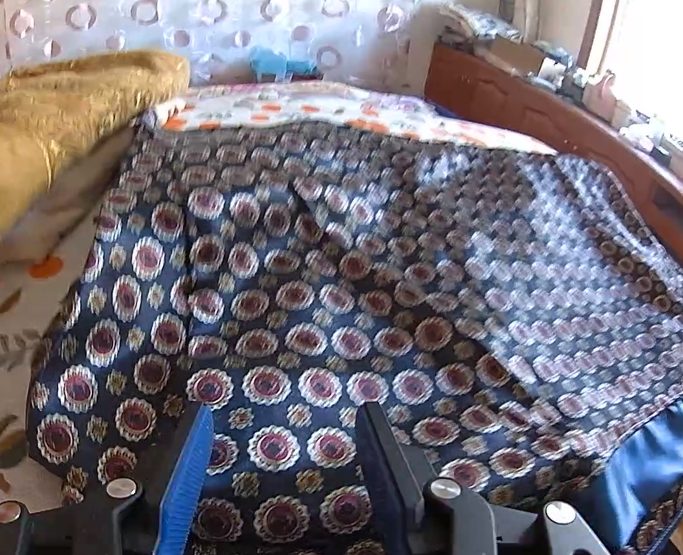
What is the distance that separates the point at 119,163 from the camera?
8.54 inches

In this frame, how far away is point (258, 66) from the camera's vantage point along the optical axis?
171.8cm

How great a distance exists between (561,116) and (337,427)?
1.716 m

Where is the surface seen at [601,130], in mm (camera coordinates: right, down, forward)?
(1010, -578, 1228)

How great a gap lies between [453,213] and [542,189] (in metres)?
0.134

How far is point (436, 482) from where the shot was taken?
0.078 m

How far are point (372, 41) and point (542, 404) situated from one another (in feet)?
6.956

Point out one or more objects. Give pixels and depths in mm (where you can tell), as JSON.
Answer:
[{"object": "plain blue hem band", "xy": [663, 464]}, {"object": "patterned cloth", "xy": [294, 303], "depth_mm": 169}]

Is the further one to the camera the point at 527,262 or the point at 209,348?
the point at 527,262

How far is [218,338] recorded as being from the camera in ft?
0.482

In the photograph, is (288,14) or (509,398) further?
(288,14)

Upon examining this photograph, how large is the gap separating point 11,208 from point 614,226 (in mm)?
457

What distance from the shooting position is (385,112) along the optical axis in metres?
0.429

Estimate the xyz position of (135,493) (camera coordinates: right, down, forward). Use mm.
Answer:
(-41, 44, 65)

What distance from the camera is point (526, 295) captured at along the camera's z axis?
22.1 cm

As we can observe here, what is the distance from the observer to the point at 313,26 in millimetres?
1727

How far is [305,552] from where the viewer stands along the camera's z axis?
0.098 metres

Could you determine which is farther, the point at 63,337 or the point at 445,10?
the point at 445,10
